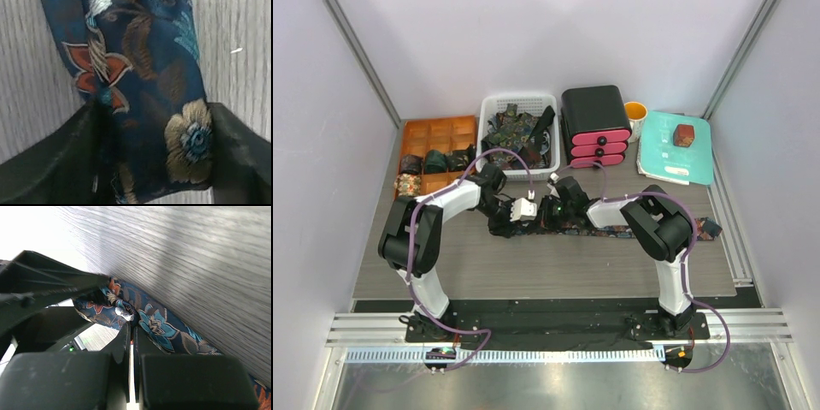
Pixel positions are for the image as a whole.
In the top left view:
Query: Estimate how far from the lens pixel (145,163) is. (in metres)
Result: Depth: 0.12 metres.
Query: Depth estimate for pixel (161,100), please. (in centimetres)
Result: The camera is 12 centimetres from pixel (161,100).
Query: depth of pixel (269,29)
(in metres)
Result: I'd say 0.14 metres.
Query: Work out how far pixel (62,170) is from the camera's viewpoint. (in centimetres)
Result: About 9 centimetres from the camera.
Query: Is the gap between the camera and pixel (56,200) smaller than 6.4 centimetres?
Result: no
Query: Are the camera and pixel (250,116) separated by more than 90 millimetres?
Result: yes
